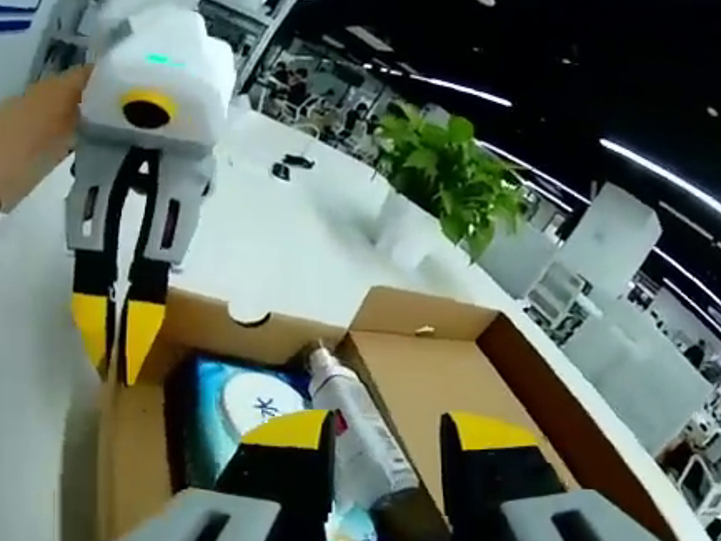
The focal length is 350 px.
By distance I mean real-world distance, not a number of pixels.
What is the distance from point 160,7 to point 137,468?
240 millimetres

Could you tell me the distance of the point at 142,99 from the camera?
0.105 m

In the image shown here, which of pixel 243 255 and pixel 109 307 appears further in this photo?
pixel 243 255

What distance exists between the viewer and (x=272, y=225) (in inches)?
22.14

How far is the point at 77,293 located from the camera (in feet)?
0.416

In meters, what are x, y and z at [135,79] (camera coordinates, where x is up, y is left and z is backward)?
(0.070, 0.086, -0.097)

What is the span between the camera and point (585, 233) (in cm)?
445.3

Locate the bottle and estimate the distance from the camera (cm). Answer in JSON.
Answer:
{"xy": [348, 425], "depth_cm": 17.8}

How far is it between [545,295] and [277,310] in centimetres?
313.1

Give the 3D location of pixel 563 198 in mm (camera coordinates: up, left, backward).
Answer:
(1019, -2935, -4402)

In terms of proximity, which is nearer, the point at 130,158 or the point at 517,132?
the point at 130,158

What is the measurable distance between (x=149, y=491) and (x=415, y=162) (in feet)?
1.999

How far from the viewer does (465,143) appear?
2.077ft

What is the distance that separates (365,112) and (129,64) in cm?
532.8

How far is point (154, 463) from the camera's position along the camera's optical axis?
0.164 meters

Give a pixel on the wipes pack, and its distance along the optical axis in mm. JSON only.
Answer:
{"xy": [240, 406], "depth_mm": 178}

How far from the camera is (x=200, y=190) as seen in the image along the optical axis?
169 millimetres

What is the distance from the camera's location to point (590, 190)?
420.4 cm

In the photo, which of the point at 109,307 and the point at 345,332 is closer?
the point at 109,307

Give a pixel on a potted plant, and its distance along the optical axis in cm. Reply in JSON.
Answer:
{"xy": [457, 175], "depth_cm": 64.1}
